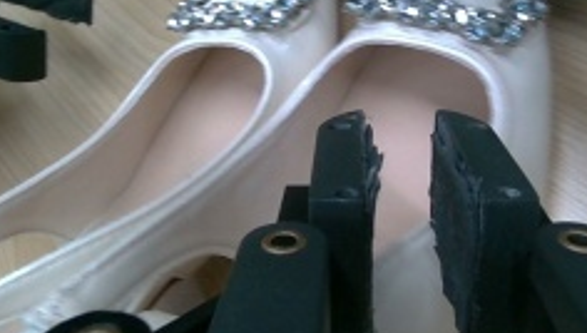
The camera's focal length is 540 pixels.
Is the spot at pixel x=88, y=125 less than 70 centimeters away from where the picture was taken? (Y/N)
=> Y
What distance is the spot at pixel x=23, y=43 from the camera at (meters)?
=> Around 0.205 meters.
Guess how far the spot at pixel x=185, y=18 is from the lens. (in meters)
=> The depth is 0.201 meters.
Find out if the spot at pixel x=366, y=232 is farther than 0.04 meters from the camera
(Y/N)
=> Y
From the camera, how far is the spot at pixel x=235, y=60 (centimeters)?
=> 18.4 centimeters from the camera.
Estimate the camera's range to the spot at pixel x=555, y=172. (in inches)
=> About 6.2 inches from the camera.
